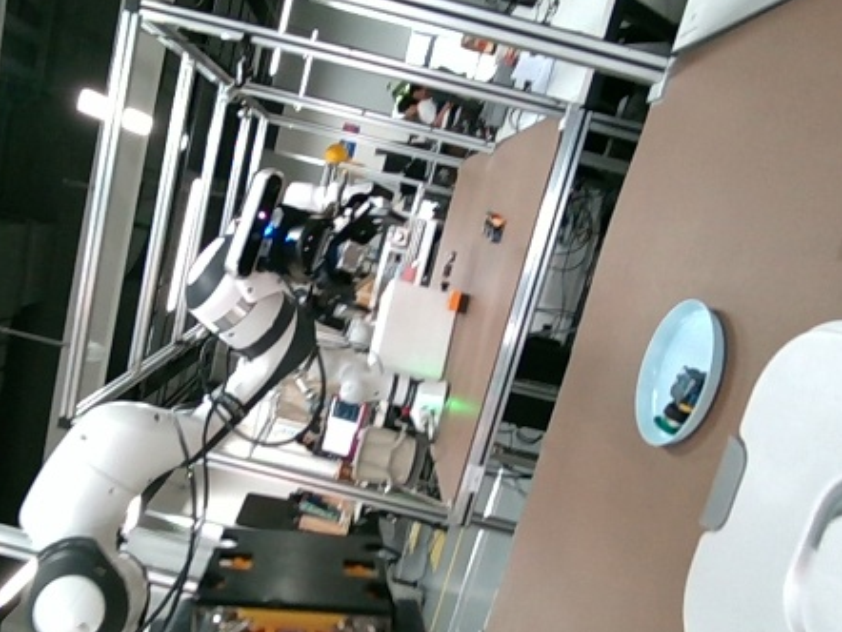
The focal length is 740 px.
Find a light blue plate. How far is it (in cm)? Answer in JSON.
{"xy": [688, 341], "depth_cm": 89.8}
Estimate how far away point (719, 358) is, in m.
0.824
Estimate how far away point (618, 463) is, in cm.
105.7
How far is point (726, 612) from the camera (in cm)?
45.5
